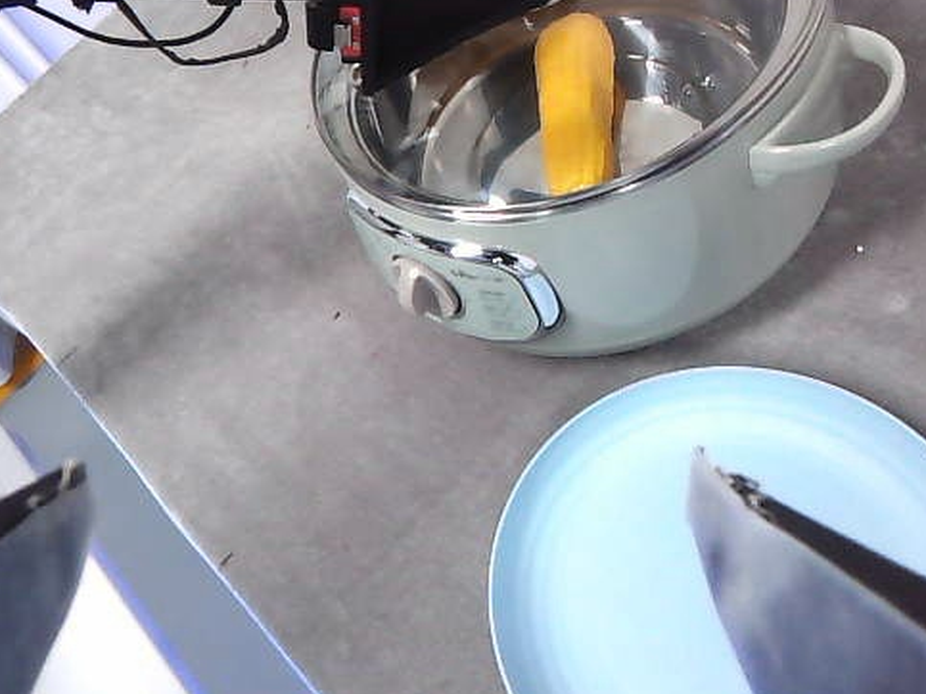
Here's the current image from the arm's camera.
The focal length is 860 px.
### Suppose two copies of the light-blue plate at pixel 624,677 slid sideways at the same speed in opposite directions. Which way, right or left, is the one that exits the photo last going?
left

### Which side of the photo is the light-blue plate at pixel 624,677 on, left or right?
right

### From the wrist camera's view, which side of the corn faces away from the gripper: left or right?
right

